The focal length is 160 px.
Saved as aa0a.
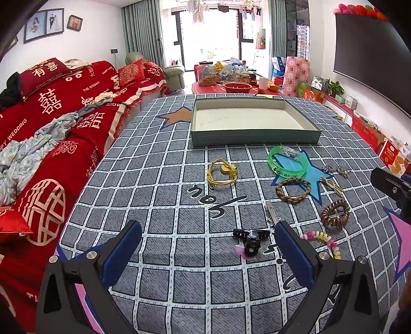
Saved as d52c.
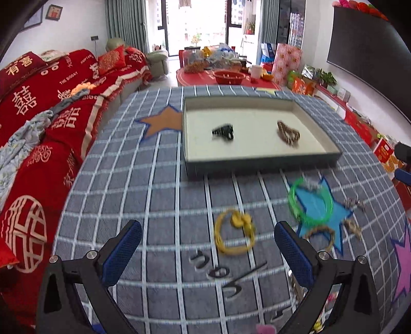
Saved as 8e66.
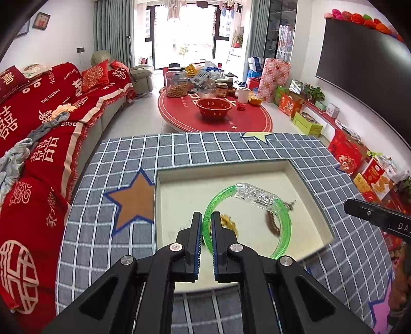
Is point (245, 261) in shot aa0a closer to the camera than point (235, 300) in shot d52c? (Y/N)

N

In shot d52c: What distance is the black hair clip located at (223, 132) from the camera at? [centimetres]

26.5 centimeters

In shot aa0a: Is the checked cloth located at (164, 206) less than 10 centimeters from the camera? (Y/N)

N

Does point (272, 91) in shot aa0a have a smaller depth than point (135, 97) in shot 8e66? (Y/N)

Y

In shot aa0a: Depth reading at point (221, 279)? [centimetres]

14.0 centimeters

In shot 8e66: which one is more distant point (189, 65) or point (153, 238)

Point (189, 65)

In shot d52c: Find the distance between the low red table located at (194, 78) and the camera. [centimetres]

89.1 centimeters

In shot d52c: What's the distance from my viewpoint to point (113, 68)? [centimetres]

138.4 centimeters

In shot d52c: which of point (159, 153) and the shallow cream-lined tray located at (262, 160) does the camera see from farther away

Point (159, 153)

